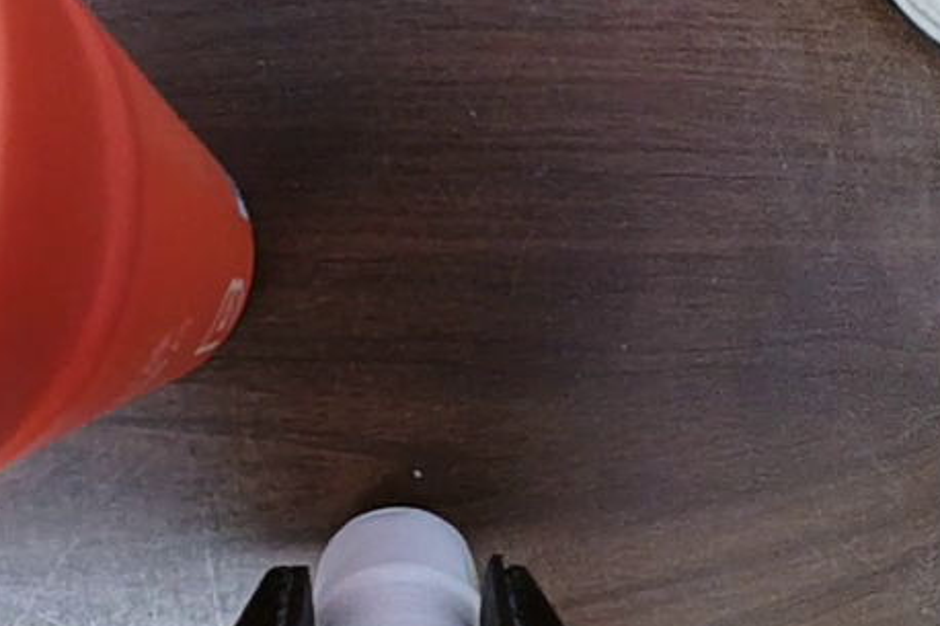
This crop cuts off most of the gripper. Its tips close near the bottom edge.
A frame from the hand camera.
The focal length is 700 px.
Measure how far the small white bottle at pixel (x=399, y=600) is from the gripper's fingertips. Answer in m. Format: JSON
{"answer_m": 0.008}

